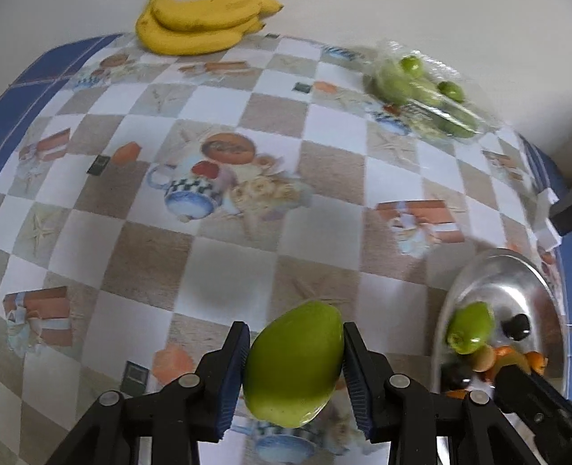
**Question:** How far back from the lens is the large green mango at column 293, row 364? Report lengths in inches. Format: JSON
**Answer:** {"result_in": 3.4}

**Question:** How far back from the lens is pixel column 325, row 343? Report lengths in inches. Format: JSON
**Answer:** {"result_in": 3.7}

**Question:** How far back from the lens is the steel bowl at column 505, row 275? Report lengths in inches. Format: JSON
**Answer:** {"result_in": 8.6}

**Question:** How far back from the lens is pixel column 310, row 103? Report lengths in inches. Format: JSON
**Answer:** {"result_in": 11.5}

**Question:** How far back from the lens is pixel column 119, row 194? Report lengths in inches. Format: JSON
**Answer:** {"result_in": 8.4}

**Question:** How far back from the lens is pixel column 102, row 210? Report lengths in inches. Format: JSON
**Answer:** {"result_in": 8.1}

